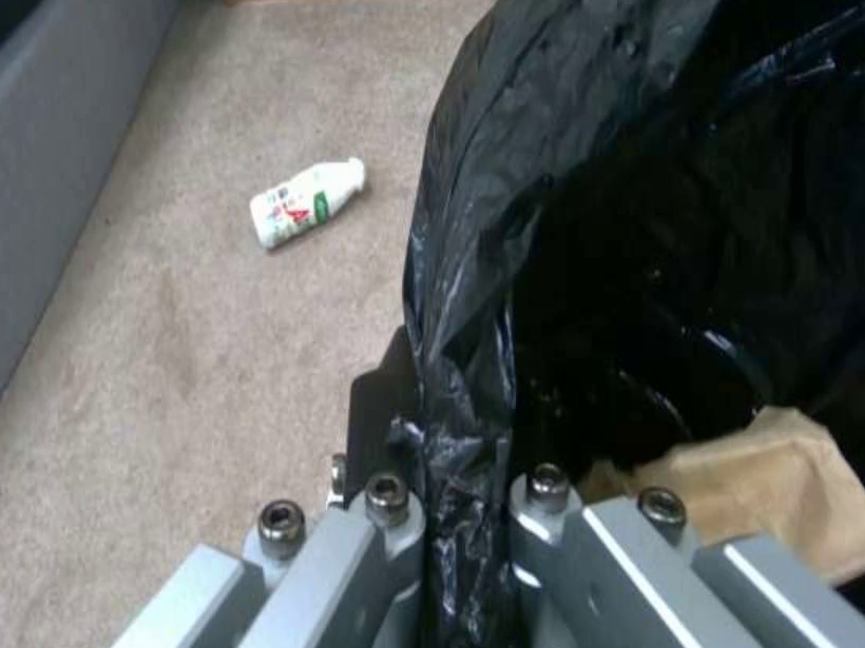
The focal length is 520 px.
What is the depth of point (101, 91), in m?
0.73
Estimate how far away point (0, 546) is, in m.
0.52
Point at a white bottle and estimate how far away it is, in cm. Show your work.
Location: (302, 201)
Edges: (255, 227), (364, 170)
Apparent size = √((364 - 255)² + (227 - 170)²) = 123 px
Real size ≈ 14.5 cm
Distance = focal length × real size / apparent size = 520 × 14.5 / 123 = 61.3 cm
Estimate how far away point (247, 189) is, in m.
0.72
